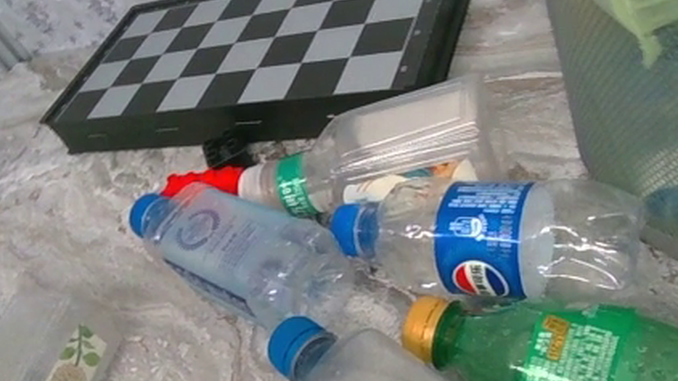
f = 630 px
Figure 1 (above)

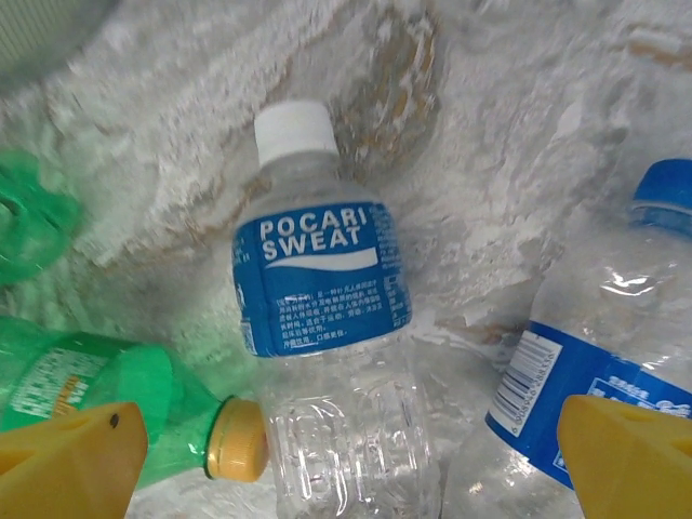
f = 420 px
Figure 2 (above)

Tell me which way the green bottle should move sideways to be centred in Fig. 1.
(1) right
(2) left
2
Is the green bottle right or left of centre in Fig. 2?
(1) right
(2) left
2
